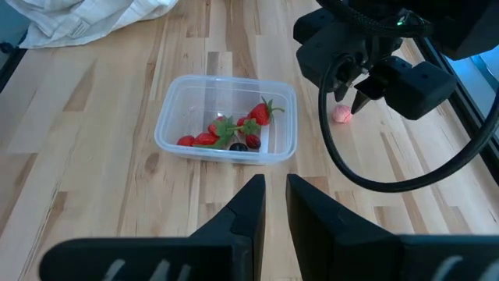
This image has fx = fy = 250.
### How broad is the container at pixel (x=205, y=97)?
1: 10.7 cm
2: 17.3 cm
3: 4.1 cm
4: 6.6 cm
2

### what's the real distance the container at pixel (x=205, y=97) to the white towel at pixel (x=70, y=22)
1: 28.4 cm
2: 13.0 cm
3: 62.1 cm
1

